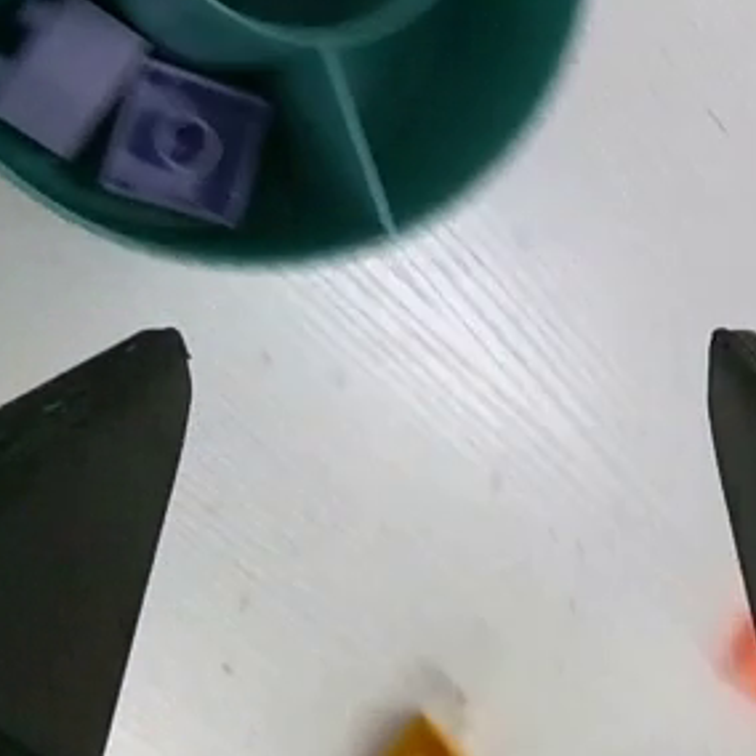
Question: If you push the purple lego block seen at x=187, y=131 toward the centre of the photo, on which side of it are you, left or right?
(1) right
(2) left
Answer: 2

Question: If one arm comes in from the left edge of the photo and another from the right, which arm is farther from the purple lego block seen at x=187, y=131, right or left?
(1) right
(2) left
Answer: 1

